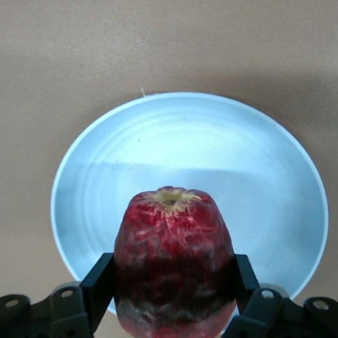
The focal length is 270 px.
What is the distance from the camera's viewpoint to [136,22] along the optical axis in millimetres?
178

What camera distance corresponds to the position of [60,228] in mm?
208

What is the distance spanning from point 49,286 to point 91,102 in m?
0.181

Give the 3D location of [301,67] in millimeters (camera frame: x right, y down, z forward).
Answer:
(87, -67, 173)

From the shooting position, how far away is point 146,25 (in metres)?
0.178

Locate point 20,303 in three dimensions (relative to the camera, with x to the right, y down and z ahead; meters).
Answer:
(-0.057, 0.052, 0.108)

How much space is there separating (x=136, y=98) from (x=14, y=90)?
89 mm

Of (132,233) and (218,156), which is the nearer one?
(132,233)

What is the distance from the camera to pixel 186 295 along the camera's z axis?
12.2 centimetres

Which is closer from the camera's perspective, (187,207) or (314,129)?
(187,207)

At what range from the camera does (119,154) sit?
20.0 centimetres

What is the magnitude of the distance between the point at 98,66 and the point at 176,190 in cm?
10.6

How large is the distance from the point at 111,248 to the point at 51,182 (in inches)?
2.84

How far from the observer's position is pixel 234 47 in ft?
0.573

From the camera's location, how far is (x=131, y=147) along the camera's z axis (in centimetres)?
19.8

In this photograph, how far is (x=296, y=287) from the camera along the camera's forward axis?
202 mm

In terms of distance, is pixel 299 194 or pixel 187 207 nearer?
pixel 187 207

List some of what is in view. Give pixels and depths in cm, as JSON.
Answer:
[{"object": "apple", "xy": [171, 260], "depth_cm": 12.3}, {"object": "blue plate", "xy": [189, 149], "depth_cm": 19.5}]
